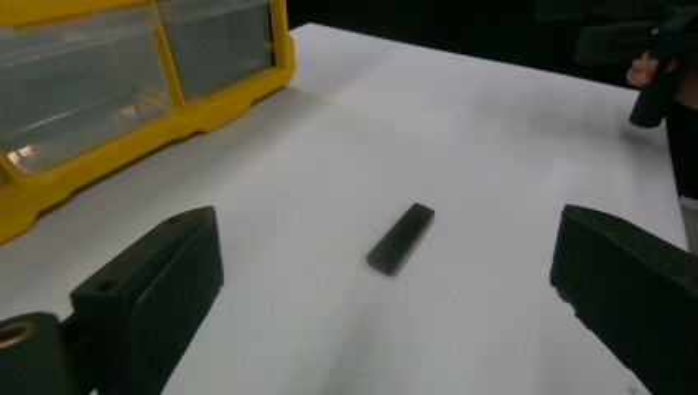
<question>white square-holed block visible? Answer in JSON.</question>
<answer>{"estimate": false}</answer>
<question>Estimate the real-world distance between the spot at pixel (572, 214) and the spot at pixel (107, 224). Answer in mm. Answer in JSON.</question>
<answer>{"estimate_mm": 251}</answer>
